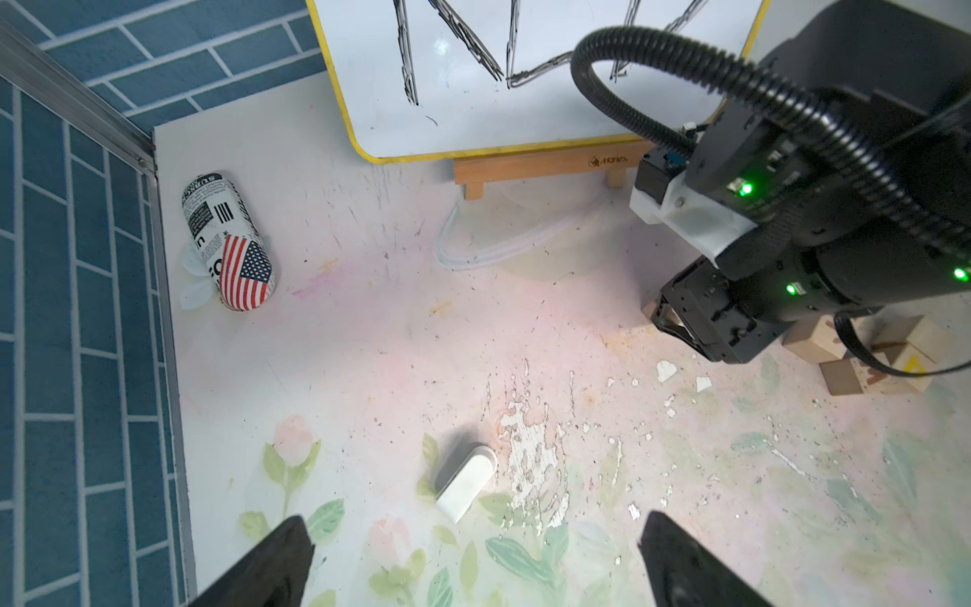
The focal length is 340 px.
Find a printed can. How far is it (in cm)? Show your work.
Location: (228, 247)
Opposite edges: (200, 254), (255, 228)
Size in pixels = sqrt((255 - 200)**2 + (254 - 228)**2) = 61 px
Actual size ~ 6.4 cm
Distance = focal length * actual size / size in pixels = 340 * 6.4 / 61 = 35.7 cm
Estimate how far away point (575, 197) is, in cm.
37.3
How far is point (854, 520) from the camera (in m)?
0.293
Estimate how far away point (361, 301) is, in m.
0.364
